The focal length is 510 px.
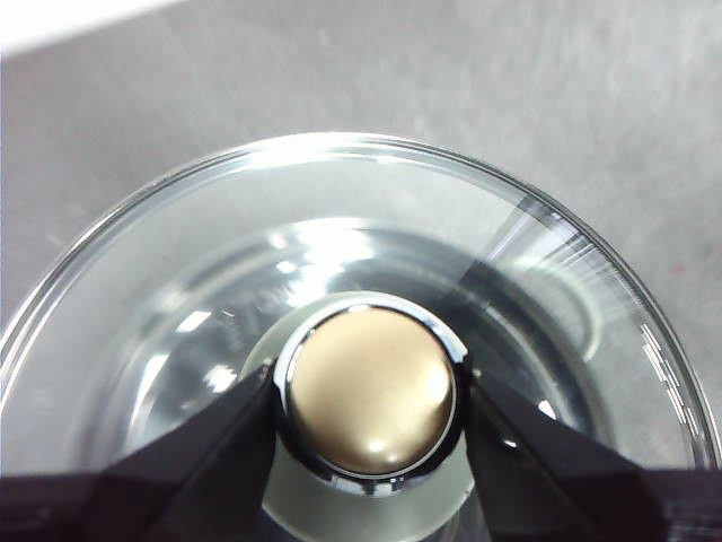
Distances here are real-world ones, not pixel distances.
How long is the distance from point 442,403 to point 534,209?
0.359ft

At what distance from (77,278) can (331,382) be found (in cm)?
10.6

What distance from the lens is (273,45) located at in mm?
541

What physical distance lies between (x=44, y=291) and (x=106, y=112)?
0.38 meters

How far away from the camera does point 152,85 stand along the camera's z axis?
49.9 cm

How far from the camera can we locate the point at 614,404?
18.5 cm

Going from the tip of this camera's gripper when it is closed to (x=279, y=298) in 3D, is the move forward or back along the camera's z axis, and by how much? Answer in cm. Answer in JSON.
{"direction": "forward", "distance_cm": 6.7}

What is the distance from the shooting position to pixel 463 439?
117 millimetres

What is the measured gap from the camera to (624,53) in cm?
59.8

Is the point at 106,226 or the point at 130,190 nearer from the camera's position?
the point at 106,226

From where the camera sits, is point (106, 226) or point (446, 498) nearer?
point (446, 498)

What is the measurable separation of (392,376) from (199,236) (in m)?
0.11

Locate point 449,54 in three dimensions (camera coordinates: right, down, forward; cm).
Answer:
(8.9, -24.0, 56.9)

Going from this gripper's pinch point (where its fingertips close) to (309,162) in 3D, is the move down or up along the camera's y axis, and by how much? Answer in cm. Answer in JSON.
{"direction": "up", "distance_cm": 6.8}

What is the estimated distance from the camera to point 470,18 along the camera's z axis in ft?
1.98

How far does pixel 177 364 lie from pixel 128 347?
1.9cm

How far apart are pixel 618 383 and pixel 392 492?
0.380 ft

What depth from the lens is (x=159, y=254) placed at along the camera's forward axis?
0.610 feet

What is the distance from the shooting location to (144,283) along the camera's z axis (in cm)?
18.6

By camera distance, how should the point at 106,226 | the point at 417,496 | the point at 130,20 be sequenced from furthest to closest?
the point at 130,20 > the point at 106,226 > the point at 417,496

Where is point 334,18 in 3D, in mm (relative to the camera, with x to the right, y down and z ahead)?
(-39, -281, 571)

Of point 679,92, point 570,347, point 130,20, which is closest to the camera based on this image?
point 570,347

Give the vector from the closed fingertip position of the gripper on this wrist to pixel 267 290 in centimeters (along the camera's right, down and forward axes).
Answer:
(-4.0, -1.9, 6.8)

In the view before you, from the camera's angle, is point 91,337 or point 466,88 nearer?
point 91,337

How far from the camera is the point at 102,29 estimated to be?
1.726 feet

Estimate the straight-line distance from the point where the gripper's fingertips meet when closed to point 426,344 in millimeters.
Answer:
25

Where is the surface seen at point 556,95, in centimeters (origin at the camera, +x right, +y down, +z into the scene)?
(20.2, -19.0, 55.4)
